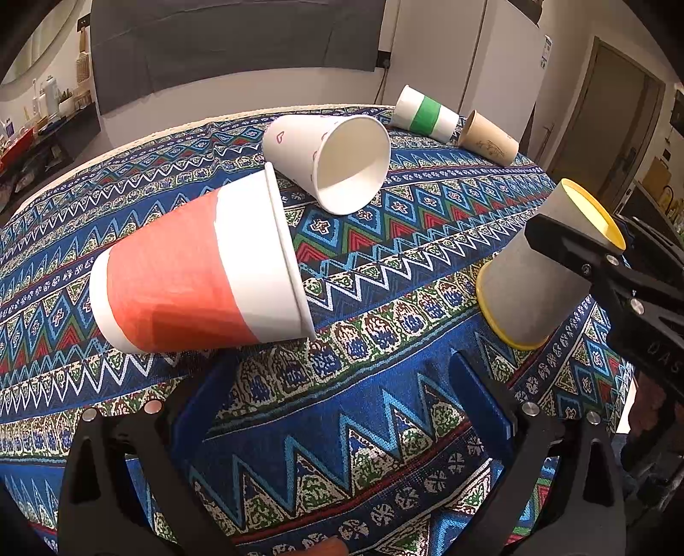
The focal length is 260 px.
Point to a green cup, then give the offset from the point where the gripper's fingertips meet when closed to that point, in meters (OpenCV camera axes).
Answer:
(423, 113), offset (0.117, -0.269, 0.174)

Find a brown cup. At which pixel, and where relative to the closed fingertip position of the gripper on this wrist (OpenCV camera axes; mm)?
(490, 143), offset (221, -236, 176)

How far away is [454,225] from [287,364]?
0.172m

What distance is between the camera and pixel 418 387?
0.386 ft

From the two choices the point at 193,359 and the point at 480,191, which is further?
the point at 480,191

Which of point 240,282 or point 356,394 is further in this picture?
point 356,394

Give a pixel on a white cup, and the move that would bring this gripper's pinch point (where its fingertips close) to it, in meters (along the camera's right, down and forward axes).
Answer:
(329, 158), offset (-0.009, -0.129, 0.060)

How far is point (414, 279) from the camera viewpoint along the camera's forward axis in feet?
0.525

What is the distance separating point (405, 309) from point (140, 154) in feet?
1.241

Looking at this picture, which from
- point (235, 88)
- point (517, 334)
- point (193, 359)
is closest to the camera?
point (193, 359)

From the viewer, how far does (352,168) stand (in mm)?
204

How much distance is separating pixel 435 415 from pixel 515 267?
9.1 cm

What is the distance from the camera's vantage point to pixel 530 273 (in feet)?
0.376

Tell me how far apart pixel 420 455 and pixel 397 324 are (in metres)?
0.071

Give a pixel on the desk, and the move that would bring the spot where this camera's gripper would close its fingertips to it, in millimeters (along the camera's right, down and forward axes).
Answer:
(342, 449), offset (1, 38, -35)

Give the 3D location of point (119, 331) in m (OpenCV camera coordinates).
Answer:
(-0.087, 0.021, 0.075)

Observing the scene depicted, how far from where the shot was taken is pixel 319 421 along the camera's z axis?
0.102 metres

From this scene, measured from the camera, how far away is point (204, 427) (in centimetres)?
7.4

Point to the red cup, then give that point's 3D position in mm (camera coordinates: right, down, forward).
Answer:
(193, 273), at (-48, -2, 75)

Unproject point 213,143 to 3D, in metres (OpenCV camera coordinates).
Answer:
(-0.152, -0.162, 0.258)

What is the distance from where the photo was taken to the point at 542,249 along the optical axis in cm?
9.5

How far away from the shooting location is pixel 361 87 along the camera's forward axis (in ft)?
3.120
